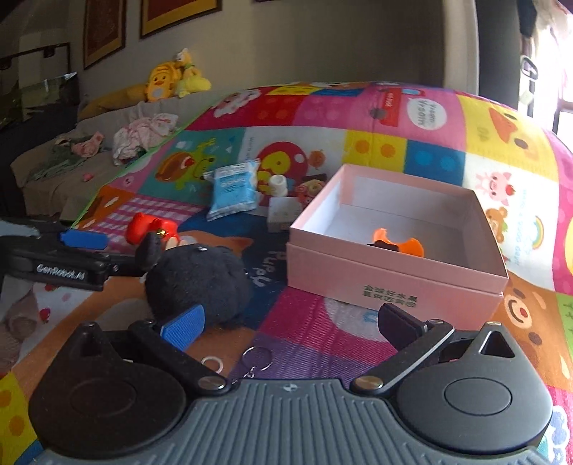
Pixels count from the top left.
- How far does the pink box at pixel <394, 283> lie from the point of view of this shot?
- 208 mm
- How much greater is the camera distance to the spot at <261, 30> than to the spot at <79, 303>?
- 825 mm
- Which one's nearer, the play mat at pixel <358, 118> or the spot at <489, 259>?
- the spot at <489, 259>
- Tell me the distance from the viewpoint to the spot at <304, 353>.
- 199 mm
